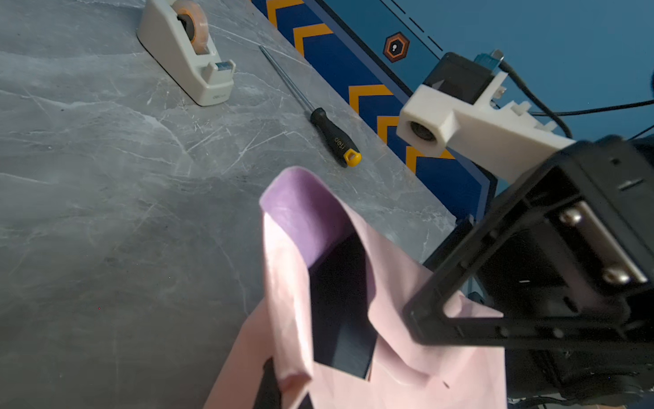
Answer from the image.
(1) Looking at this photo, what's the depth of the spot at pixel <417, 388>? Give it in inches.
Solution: 5.4in.
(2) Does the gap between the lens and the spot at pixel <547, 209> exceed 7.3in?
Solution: No
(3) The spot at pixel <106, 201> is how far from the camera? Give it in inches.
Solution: It's roughly 8.1in from the lens.
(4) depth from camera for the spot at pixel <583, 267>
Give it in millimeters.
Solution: Maybe 123mm.
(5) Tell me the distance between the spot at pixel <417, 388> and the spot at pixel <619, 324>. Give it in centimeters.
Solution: Just about 7.1cm.
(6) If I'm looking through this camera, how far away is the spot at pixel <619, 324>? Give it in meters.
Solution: About 0.113m from the camera.
